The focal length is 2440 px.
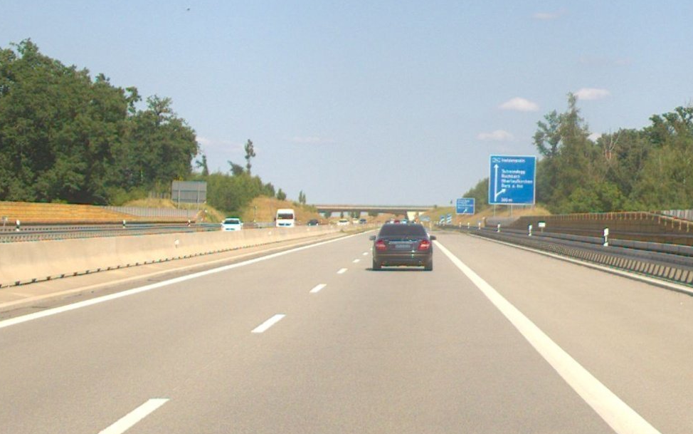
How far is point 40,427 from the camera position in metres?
17.4

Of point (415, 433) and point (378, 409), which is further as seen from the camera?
point (378, 409)

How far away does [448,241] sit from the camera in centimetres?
6880

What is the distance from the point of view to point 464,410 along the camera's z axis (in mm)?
19086

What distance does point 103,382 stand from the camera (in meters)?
21.8

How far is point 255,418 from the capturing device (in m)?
18.1

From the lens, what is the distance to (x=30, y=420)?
58.9 feet

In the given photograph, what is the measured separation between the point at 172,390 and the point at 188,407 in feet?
6.06

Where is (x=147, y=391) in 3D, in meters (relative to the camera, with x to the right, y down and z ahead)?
(-1.69, 1.48, 20.88)

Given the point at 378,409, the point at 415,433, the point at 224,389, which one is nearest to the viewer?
the point at 415,433

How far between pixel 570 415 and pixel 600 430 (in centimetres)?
118

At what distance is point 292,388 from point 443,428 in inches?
153

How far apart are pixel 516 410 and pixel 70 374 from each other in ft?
18.9

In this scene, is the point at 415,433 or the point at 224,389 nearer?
the point at 415,433

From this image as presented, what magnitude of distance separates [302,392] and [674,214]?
5760cm

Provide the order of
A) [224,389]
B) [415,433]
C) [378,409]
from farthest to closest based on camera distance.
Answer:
[224,389] > [378,409] > [415,433]

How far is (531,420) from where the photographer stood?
18025mm

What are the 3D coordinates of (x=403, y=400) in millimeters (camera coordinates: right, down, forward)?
(459, 1492, 19905)

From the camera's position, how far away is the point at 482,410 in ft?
62.5

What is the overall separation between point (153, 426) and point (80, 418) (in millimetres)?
939

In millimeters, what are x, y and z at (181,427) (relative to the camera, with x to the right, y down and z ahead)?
(-1170, 1483, 17349)

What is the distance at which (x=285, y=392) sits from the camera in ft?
68.8
